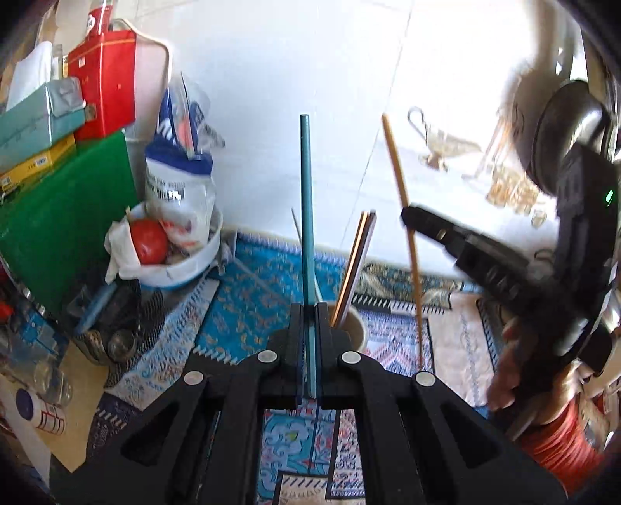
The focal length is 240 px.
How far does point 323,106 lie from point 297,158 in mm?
90

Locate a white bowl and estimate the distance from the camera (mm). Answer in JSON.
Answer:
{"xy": [186, 268], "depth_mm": 302}

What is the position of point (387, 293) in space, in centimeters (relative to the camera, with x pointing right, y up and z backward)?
(15.2, -8.6, -45.5)

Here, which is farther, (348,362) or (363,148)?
(363,148)

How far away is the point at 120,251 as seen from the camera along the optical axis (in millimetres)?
254

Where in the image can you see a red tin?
(107, 93)

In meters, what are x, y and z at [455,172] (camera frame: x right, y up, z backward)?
(0.225, 0.121, -0.309)

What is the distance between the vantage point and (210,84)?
27.0cm

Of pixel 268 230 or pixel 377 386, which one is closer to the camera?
pixel 377 386

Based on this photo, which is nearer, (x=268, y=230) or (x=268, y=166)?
(x=268, y=166)

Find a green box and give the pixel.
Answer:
(58,218)

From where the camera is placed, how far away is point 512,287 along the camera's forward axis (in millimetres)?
77

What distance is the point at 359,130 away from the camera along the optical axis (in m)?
0.299

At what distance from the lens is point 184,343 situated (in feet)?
1.015

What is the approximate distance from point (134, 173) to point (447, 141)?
55.5cm

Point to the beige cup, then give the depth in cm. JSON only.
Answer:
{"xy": [355, 324], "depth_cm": 29.5}

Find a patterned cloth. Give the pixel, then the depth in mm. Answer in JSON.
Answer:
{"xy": [252, 295], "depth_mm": 399}

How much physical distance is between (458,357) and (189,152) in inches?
21.31

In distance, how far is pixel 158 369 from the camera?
0.267 m

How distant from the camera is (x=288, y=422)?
26.0 cm

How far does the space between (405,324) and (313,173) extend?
314 millimetres

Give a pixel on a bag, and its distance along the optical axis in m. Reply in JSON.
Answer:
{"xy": [181, 183], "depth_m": 0.254}

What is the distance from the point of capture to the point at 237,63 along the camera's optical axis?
0.248m
